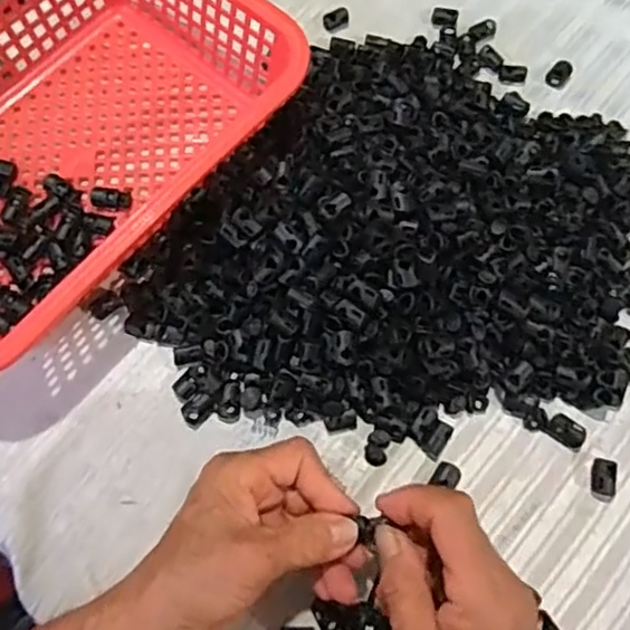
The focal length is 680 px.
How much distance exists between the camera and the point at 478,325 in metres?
0.409

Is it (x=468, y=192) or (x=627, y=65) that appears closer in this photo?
(x=468, y=192)

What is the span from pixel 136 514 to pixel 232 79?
302 mm

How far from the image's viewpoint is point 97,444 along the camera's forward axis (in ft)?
1.371

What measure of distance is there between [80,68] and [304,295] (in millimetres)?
265

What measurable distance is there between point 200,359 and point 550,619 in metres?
0.242

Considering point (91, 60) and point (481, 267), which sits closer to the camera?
point (481, 267)

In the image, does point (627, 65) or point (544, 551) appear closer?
point (544, 551)

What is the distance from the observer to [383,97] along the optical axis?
1.484 feet

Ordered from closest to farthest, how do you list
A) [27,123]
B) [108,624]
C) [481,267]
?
[108,624], [481,267], [27,123]

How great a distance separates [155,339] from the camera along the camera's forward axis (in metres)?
0.436

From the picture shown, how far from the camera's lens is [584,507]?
0.414m

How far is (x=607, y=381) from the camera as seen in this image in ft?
1.378

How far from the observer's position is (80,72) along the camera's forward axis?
1.621ft

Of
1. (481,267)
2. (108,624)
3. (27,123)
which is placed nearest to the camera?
(108,624)

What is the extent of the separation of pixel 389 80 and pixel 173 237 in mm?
184

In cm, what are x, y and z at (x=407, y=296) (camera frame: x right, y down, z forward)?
(5.4, -1.3, 40.6)

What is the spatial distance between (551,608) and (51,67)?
0.487m

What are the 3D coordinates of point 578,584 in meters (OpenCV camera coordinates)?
(0.144, 0.146, 0.405)

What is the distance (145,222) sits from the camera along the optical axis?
17.56 inches

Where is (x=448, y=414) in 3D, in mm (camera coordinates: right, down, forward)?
(80, 58, 425)

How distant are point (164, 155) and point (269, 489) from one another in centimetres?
25.5

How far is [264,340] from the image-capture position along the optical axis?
416 mm
